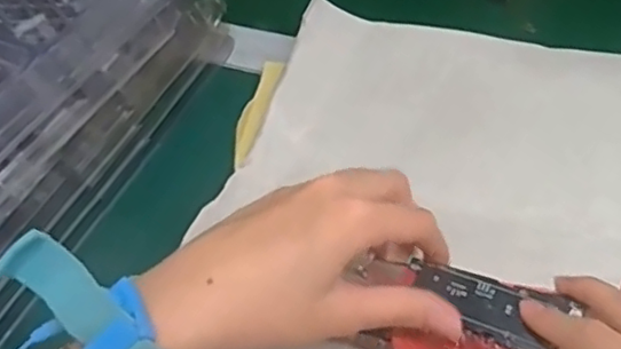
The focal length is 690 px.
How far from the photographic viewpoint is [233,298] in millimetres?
276

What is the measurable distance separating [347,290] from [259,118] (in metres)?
0.193

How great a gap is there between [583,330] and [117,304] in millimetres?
179

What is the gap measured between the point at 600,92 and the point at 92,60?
12.26 inches

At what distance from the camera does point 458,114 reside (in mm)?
437

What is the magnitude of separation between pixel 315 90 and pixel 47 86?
160 mm

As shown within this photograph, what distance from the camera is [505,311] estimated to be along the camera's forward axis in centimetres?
31.4

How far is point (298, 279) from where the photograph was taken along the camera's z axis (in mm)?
281

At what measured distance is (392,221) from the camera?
29.7 centimetres

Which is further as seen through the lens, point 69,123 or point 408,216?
point 69,123

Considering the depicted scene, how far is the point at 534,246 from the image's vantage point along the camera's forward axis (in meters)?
0.378

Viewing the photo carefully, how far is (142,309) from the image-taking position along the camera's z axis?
0.275 meters

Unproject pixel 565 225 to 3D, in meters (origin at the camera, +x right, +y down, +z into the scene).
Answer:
(0.143, 0.029, 0.380)

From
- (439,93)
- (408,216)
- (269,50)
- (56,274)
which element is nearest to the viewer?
(56,274)

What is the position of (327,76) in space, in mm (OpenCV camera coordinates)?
(12, -66, 464)

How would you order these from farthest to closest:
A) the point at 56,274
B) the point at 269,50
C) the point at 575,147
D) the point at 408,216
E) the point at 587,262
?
1. the point at 269,50
2. the point at 575,147
3. the point at 587,262
4. the point at 408,216
5. the point at 56,274

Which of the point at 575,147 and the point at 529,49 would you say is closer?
the point at 575,147

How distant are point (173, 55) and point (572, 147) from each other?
26.5 centimetres

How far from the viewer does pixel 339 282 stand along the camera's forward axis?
0.293 meters

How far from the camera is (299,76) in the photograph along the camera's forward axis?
0.464 metres

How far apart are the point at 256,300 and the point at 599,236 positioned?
0.665 feet

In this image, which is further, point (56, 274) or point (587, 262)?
point (587, 262)

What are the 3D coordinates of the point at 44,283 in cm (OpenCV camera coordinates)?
(-9.4, 3.8, 26.6)
